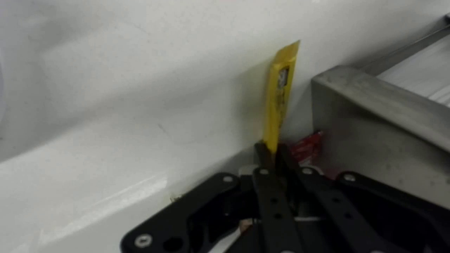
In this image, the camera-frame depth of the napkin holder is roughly 5.2 inches.
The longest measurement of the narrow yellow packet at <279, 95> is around 2.4 inches.
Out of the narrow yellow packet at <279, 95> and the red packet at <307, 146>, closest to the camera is the narrow yellow packet.
